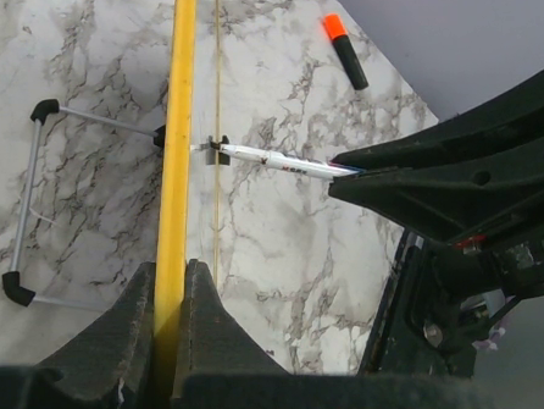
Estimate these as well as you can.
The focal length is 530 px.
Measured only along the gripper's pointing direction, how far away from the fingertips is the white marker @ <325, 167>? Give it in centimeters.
13.5
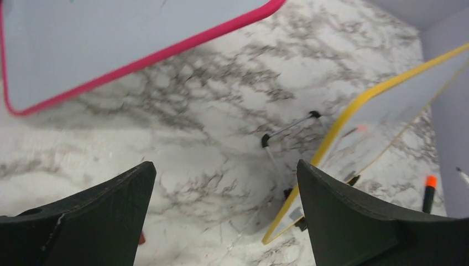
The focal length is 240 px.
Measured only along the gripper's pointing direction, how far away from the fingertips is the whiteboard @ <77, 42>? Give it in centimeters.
10.9
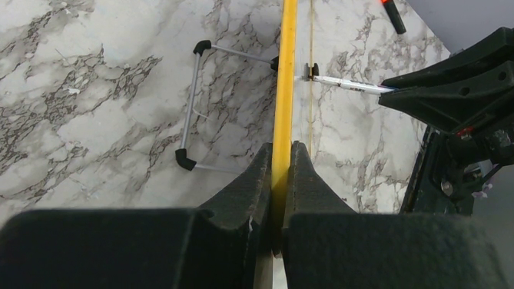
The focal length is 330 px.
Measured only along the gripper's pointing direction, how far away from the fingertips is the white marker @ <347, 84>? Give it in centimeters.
15.4
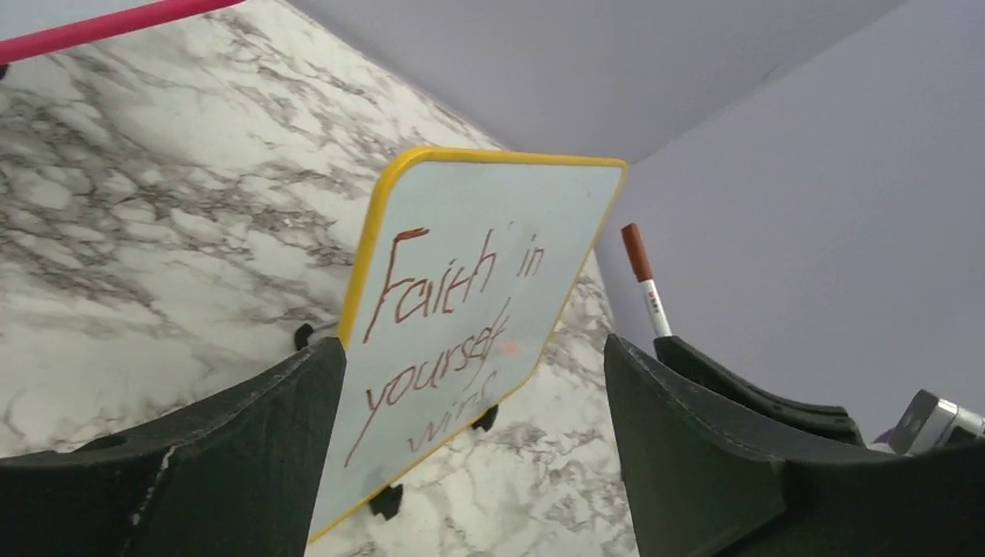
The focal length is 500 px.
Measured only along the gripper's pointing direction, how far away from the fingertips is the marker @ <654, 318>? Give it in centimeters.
12.4
